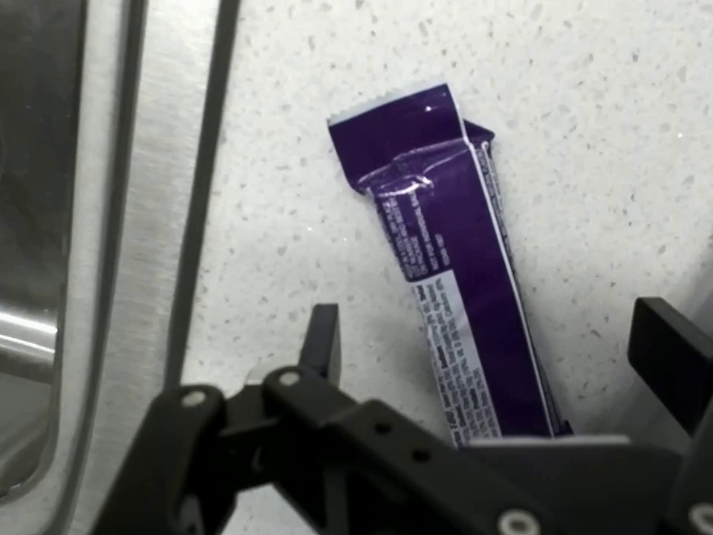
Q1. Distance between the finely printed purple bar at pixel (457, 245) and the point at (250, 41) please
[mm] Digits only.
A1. 94

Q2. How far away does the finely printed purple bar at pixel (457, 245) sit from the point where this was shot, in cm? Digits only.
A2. 17

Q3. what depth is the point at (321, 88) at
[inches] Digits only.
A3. 7

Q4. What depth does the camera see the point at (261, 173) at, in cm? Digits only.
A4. 19

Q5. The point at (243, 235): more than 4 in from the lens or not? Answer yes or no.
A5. Yes

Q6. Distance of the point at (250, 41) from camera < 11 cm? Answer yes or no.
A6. No

